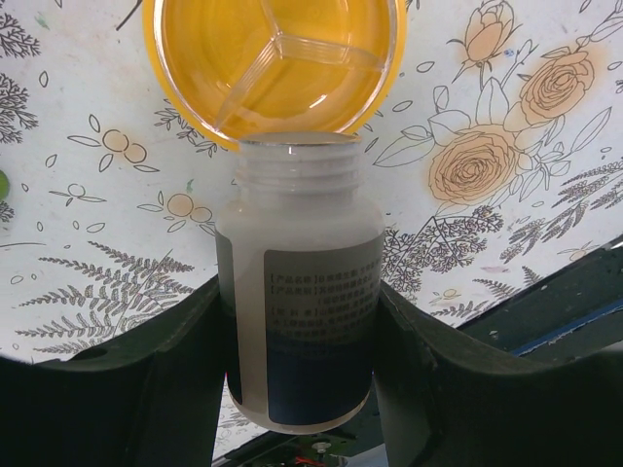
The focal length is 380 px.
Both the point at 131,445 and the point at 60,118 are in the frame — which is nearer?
the point at 131,445

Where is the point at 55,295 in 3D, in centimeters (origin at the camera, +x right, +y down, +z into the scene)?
(-13.1, 3.1, 20.0)

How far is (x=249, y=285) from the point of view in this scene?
0.327 ft

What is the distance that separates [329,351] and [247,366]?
0.081ft

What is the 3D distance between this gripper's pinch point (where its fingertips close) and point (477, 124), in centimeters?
9.4

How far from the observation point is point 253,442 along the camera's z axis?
38.3 centimetres

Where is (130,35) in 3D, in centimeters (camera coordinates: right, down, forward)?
(-5.4, -6.3, 11.8)

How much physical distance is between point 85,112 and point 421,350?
13.4 cm

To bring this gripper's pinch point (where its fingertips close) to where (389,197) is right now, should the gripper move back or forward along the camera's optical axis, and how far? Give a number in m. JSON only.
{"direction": "forward", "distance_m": 0.024}

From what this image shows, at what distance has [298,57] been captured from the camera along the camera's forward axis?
121mm

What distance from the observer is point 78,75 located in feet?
0.41

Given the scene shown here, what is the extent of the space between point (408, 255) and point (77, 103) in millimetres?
161

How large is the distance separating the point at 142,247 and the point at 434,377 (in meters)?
0.15

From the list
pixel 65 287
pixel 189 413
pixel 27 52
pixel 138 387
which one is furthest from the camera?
pixel 65 287

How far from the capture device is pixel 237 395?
0.388ft

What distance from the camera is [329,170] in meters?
0.09

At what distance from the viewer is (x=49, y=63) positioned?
0.12 metres

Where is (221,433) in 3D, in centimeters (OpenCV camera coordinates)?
(-7.7, 18.4, 35.4)

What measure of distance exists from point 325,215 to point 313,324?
0.03m

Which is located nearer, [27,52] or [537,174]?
[27,52]

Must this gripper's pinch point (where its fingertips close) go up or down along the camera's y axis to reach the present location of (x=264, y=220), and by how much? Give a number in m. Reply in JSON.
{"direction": "up", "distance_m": 0.022}

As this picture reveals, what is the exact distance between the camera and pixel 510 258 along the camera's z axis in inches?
8.31

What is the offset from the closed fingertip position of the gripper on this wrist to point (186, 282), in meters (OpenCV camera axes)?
(-0.061, 0.006, 0.052)

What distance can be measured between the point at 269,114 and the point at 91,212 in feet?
0.30

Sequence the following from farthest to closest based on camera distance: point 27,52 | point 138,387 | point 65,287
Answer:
point 65,287
point 27,52
point 138,387

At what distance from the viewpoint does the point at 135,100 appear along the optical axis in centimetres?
13.2

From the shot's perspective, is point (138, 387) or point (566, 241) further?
point (566, 241)
